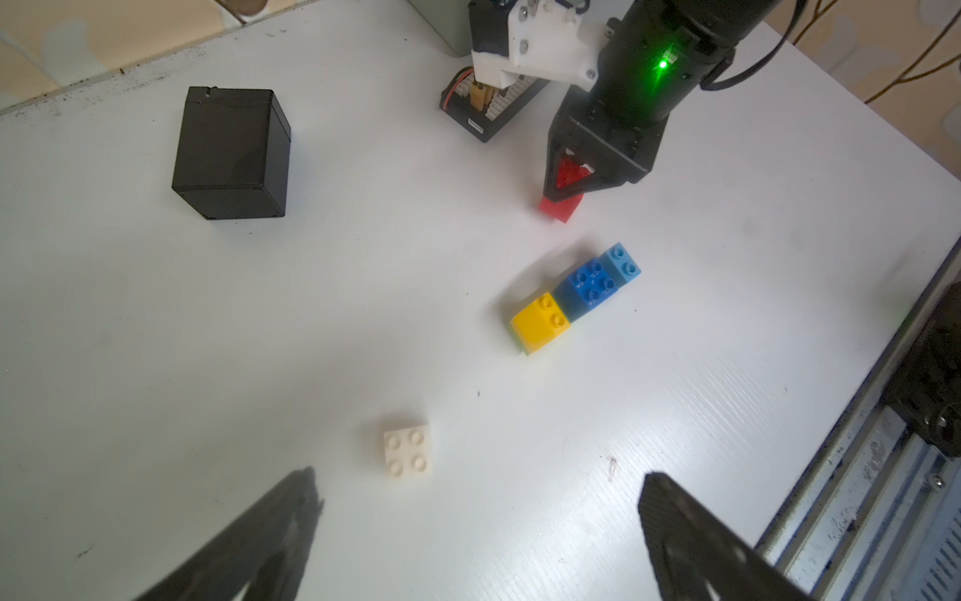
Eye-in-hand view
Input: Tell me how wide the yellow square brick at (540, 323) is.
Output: 4.4 centimeters
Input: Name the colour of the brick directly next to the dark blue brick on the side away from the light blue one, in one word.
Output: Yellow
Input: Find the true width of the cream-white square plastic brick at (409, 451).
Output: 3.1 centimeters
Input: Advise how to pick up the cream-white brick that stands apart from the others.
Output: Grip it gently by opposite sides.
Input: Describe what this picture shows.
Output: A robot arm with a green light works over a white table holding toy bricks and a black box, with dark gripper fingers at the bottom edge.
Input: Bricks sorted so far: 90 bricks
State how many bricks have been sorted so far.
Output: So far, 90 bricks have been sorted.
